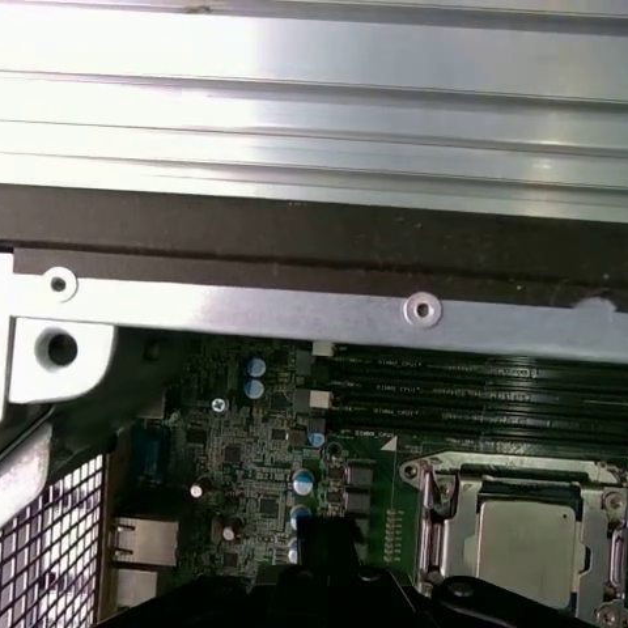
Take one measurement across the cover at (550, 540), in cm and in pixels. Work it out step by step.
Actual size: about 8.5 cm
Edges: (415, 531), (626, 545)
Size in the image = sqrt((626 - 415)^2 + (545 - 531)^2) = 211 px
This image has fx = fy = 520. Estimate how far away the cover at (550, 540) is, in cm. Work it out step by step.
Depth = focal length * actual size / size in the image = 520 * 8.5 / 211 = 20.9 cm
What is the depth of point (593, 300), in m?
0.07
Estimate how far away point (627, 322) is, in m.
0.07
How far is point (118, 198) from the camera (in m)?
0.07
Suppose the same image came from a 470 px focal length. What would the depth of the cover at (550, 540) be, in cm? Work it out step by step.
Depth = focal length * actual size / size in the image = 470 * 8.5 / 211 = 18.9 cm
